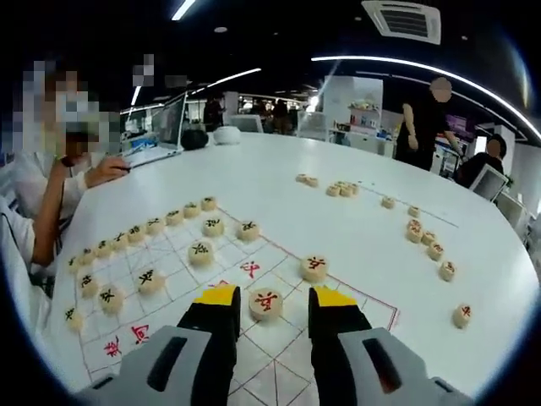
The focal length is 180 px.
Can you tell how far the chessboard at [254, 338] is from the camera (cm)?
10.2 cm
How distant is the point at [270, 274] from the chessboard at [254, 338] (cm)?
6.7 cm
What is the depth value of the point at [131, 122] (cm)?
364.0 cm
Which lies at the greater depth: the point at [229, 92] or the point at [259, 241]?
the point at [229, 92]
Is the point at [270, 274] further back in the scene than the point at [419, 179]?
no
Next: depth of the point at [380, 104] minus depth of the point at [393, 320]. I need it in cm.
273.1 cm
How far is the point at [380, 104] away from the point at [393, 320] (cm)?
413.5 cm
